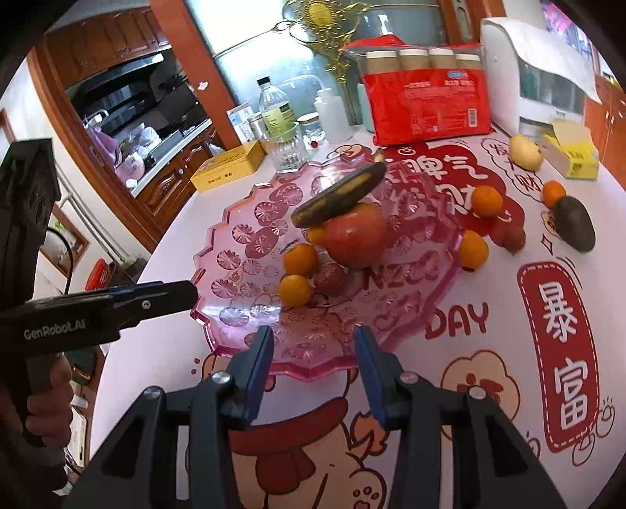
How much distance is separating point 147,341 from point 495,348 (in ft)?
1.48

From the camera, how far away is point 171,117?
1.58m

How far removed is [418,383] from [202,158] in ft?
6.18

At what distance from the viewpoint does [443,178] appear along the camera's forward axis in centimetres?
31.3

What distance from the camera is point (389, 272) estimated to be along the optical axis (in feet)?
0.81

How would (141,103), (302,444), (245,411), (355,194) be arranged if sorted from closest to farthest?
1. (245,411)
2. (302,444)
3. (355,194)
4. (141,103)

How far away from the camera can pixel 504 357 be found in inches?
6.02

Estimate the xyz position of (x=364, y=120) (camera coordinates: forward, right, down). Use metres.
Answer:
(0.465, 0.116, -0.345)

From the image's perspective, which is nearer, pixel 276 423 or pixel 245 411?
pixel 245 411

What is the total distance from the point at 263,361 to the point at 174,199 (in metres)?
1.53

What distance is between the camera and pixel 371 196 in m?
0.28

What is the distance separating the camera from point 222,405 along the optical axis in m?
0.07

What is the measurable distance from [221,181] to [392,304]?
51.0 centimetres

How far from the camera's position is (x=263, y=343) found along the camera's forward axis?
0.340 feet

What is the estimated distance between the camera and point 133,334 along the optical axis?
31.8cm

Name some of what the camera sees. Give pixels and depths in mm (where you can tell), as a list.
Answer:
- blackened banana (340, 194): 220 mm
- avocado (575, 223)
- dark red fruit (329, 278): 233 mm
- pink glass fruit plate (242, 242)
- red apple (353, 239): 218 mm
- pear (526, 152)

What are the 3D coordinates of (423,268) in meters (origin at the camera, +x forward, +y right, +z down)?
(0.189, 0.093, -0.001)

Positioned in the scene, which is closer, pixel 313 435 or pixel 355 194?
pixel 313 435
